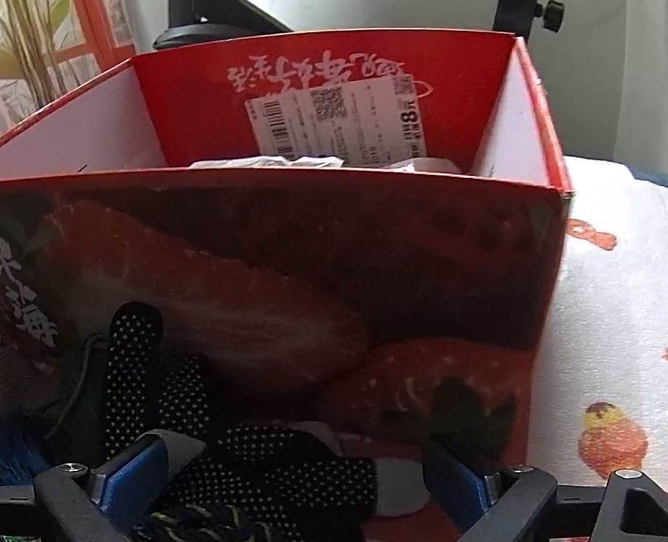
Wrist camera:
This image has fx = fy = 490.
In the comparison between point (386, 437) and the red box at (252, 291), the closer to the camera is the red box at (252, 291).
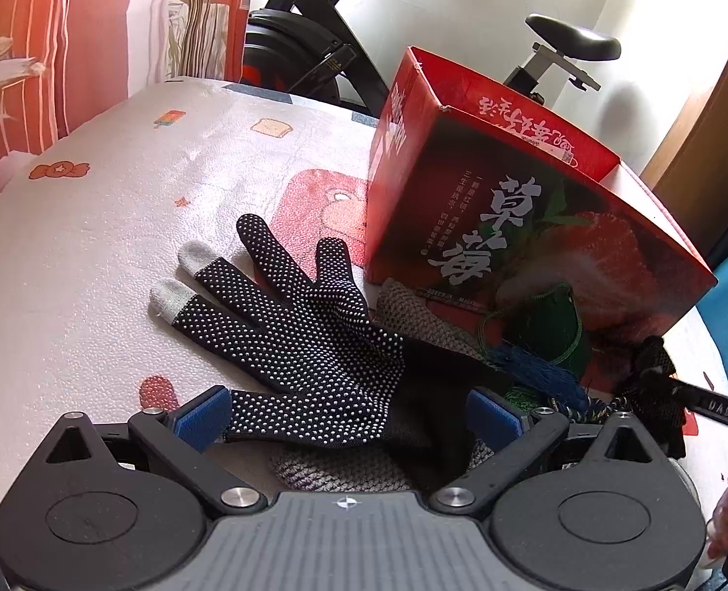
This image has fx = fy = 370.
In the comparison between the exercise bike at (306, 57) and the blue tassel at (545, 375), the closer to the camera is the blue tassel.
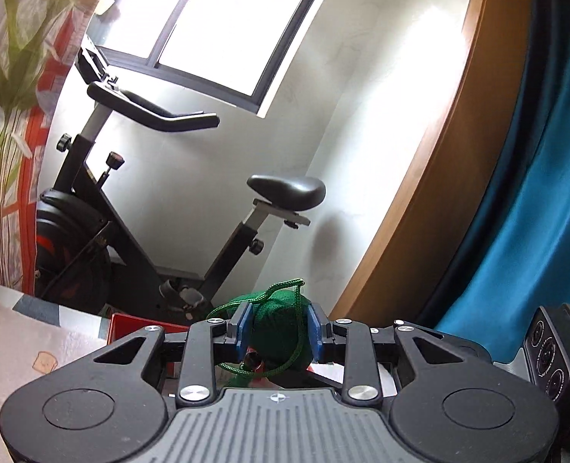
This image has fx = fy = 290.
In the comparison between point (267, 148) and point (361, 139), the closer to the camera is point (361, 139).
